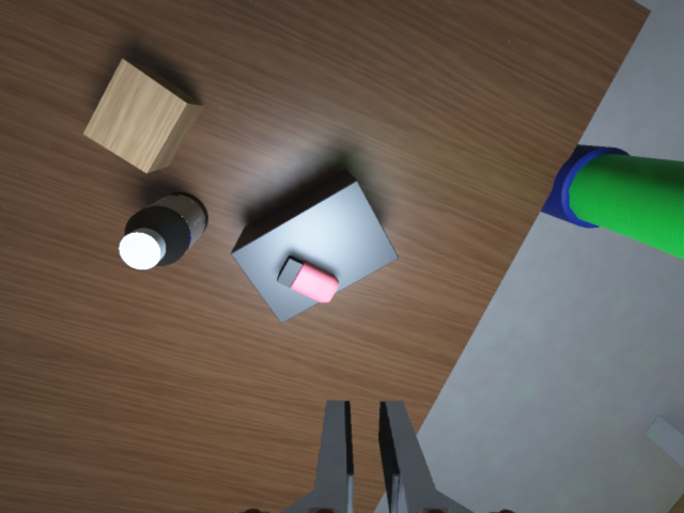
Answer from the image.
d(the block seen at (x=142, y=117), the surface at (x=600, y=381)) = 181.9 centimeters
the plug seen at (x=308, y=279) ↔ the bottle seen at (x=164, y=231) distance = 12.4 centimeters
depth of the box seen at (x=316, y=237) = 33.4 centimeters
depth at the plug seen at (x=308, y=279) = 32.6 centimeters
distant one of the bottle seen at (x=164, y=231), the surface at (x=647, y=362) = the surface at (x=647, y=362)
